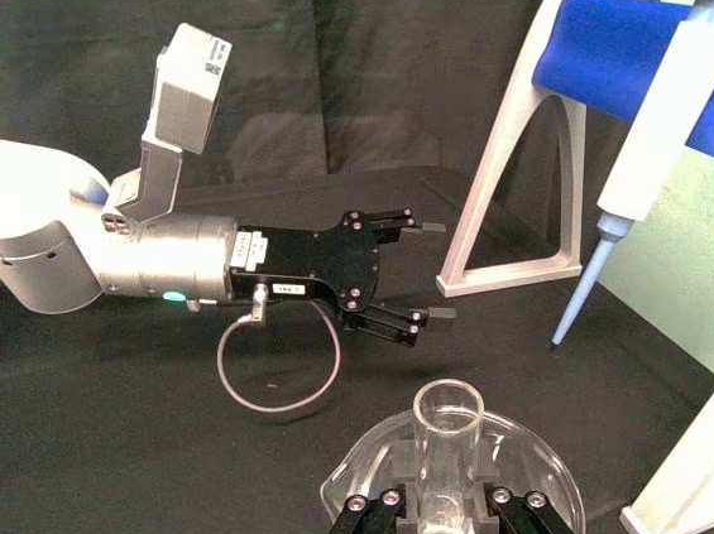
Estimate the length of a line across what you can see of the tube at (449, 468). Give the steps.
Actual size ≈ 1.7 cm
Opposite edges: (417, 468), (477, 468)
Size in the image = 477 - 417 = 60 px
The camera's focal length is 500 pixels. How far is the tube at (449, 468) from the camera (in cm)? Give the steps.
Distance = focal length · actual size / size in the image = 500 · 1.7 / 60 = 14.2 cm
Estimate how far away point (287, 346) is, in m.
0.428
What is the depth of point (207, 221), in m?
0.319
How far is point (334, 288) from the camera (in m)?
0.322
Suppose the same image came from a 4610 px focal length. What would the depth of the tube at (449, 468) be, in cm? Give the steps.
Distance = focal length · actual size / size in the image = 4610 · 1.7 / 60 = 130.6 cm
